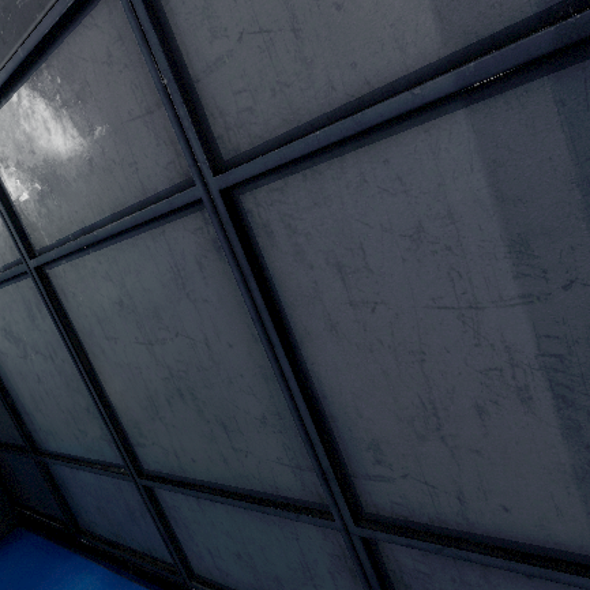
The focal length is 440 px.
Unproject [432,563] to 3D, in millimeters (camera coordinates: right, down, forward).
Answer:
(661, 1276, 2224)

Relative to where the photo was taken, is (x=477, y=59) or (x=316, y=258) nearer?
(x=477, y=59)

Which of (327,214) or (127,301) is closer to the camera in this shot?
(327,214)

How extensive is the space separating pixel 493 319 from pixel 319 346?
78 centimetres

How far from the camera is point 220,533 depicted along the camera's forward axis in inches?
131

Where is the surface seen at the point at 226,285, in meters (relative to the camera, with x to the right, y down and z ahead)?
(-0.34, -0.06, 2.19)

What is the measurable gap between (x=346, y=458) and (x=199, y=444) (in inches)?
45.5

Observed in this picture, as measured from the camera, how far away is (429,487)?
6.65ft

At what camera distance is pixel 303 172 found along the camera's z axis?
1.68 m

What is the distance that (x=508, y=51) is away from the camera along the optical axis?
1124 mm

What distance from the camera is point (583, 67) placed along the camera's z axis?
1101mm

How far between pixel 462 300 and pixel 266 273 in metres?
0.87

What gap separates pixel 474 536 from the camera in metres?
2.01

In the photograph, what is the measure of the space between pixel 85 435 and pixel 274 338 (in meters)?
2.78

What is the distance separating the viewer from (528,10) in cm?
111

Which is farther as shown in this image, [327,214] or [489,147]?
[327,214]

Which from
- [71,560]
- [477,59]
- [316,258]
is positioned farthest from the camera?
[71,560]

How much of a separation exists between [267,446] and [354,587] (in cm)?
96

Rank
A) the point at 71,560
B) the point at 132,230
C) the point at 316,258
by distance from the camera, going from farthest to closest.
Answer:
the point at 71,560
the point at 132,230
the point at 316,258

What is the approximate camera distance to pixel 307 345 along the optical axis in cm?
207

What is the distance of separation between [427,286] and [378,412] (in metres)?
0.68

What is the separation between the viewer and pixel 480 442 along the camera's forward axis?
1781 millimetres

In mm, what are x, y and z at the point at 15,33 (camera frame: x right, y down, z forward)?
(-1474, -1383, 2180)
